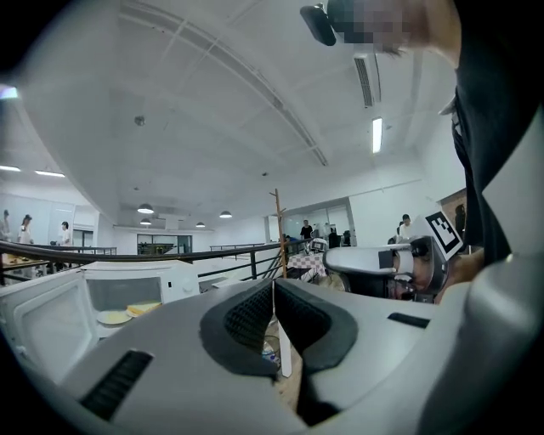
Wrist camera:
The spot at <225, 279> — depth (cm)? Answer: The camera is 106.8 centimeters from the spot at <225, 279>.
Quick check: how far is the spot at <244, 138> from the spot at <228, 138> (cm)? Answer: Estimated: 40.1 centimeters.
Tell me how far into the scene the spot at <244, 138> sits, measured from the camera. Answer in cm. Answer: 289.5 centimeters.
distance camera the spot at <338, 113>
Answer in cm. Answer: Approximately 213.6 centimeters.
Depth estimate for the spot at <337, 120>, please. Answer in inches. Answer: About 92.1 inches from the camera.
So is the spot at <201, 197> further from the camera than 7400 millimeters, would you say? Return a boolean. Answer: false
